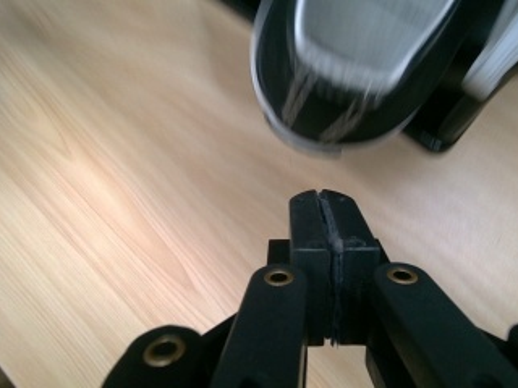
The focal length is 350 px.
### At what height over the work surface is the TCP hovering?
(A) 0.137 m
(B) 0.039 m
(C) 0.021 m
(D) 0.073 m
A

